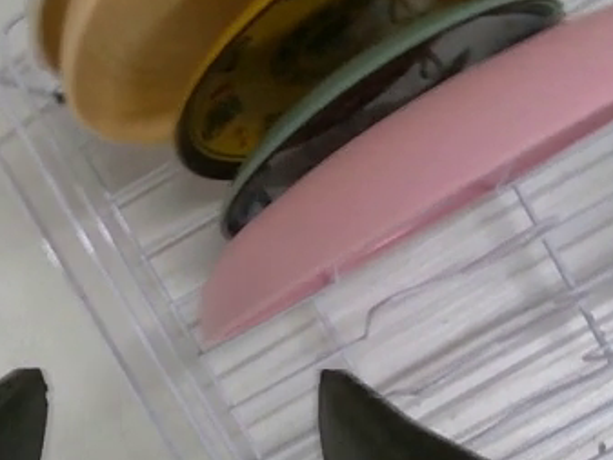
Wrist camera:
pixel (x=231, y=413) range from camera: 368 mm.
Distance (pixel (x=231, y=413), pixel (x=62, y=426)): 91 mm.
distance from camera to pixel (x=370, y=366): 375 mm.
